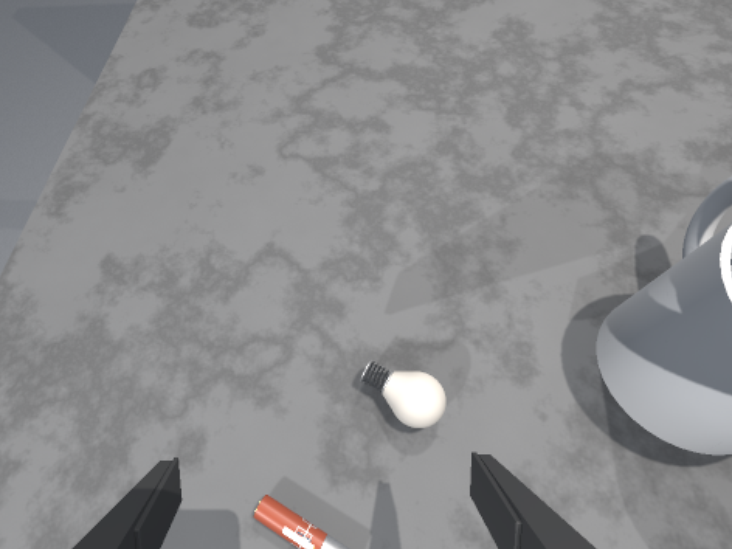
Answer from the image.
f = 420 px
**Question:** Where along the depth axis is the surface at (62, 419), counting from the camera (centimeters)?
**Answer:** 19.8

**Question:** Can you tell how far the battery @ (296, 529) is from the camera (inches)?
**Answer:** 6.8

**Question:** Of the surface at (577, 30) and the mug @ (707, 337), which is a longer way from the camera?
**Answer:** surface at (577, 30)

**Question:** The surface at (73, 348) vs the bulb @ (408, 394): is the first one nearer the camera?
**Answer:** no

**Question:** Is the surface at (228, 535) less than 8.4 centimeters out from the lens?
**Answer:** no

